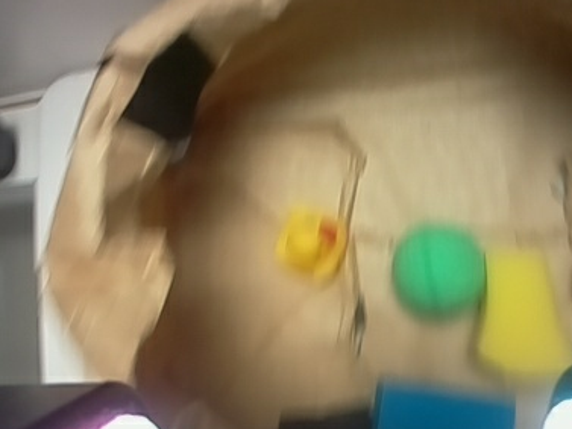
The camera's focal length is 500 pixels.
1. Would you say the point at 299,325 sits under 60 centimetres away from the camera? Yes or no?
Yes
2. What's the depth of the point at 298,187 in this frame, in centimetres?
25.0
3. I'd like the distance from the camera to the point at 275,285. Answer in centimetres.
24.6
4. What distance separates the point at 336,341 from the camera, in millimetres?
237
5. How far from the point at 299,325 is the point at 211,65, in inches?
5.0
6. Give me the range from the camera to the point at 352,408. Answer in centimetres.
22.9
